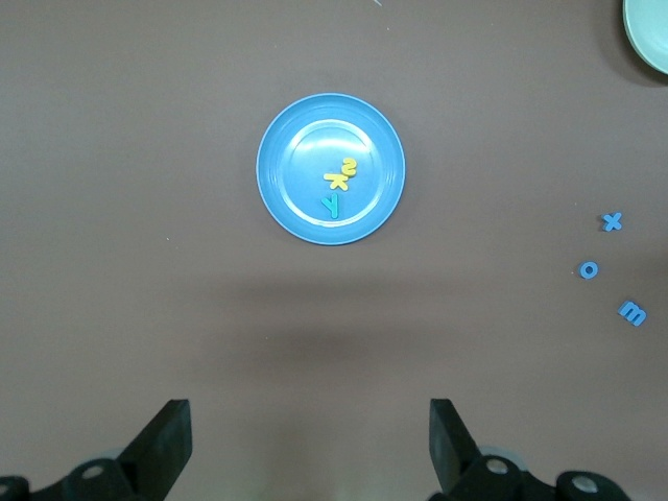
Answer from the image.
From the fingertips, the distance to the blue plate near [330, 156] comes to 0.43 m.
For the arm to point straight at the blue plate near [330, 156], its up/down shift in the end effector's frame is 0.16 m up.
